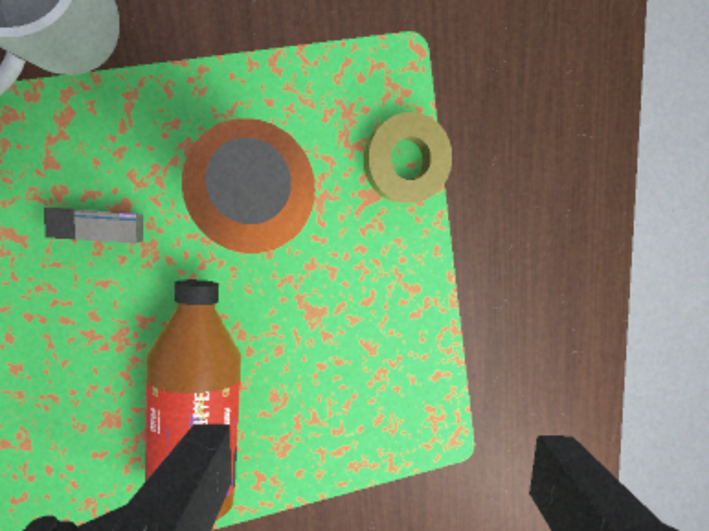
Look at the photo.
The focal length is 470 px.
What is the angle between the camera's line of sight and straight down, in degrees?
14 degrees
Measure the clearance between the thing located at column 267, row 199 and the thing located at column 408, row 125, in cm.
5.9 centimeters
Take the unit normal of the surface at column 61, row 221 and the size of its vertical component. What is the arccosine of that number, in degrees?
0 degrees
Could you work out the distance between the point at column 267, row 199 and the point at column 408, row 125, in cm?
22.1 centimeters
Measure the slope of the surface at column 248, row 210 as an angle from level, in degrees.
0 degrees
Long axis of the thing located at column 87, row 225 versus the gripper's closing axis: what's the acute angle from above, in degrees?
3 degrees
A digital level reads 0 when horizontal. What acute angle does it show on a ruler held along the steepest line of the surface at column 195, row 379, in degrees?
7 degrees
